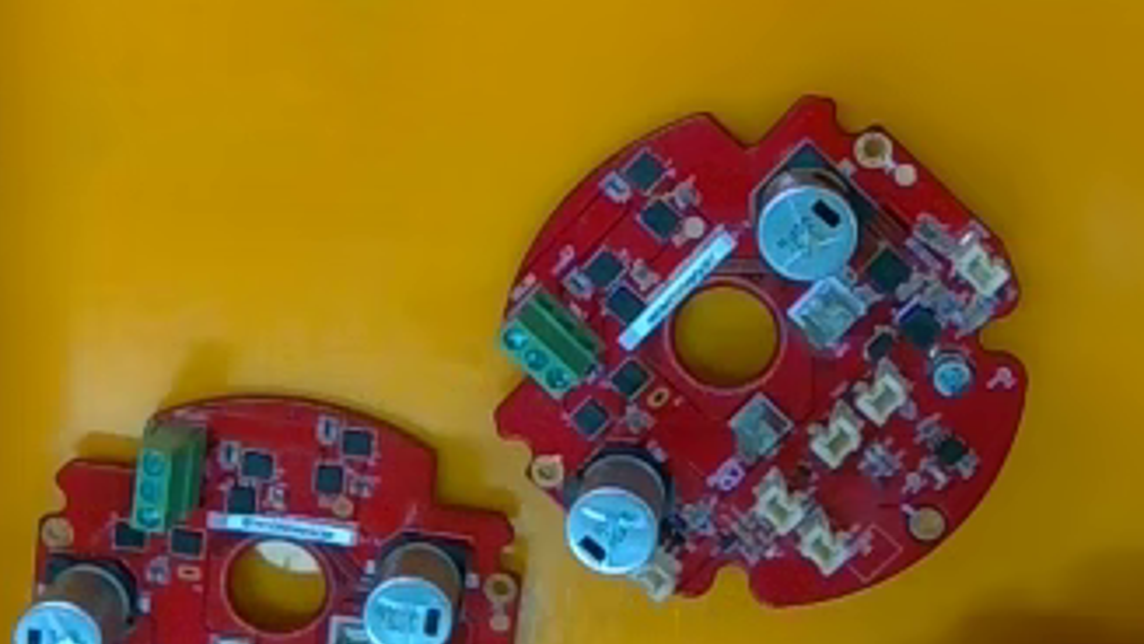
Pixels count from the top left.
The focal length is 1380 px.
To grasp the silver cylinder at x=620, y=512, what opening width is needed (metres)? 0.016 metres
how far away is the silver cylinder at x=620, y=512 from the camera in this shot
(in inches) 9.3 inches
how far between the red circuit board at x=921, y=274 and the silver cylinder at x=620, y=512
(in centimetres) 6.6 centimetres
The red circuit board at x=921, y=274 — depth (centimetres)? 23.7 centimetres
